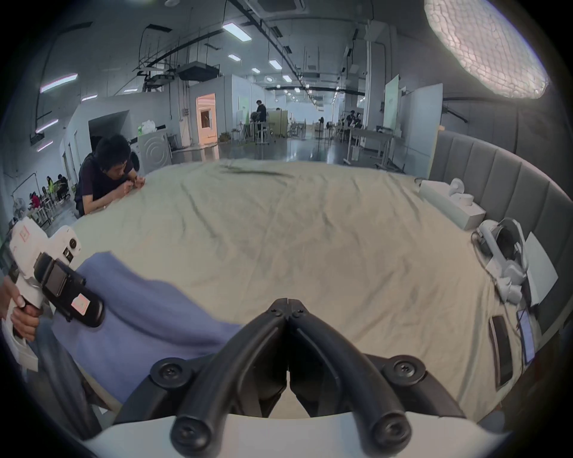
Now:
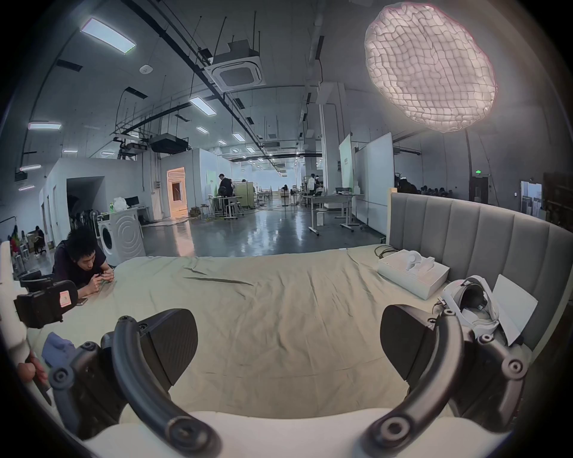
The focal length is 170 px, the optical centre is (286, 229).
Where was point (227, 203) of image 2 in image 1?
[260, 129]
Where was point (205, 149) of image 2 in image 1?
[238, 75]
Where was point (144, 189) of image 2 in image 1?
[171, 117]
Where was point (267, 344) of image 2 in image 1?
[312, 220]
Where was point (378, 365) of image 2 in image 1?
[427, 262]
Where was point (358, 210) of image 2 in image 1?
[396, 155]
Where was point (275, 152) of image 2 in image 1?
[314, 84]
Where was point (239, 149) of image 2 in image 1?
[274, 78]
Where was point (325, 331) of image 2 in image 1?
[372, 220]
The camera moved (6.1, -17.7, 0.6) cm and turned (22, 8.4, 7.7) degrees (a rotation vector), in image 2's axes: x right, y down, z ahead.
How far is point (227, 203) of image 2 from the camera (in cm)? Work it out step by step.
In image 1: (260, 129)
Lens distortion: too large to triangulate
Depth: about 598.4 cm
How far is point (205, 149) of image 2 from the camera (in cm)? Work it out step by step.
In image 1: (238, 75)
Lens distortion: too large to triangulate
Depth: about 667.0 cm
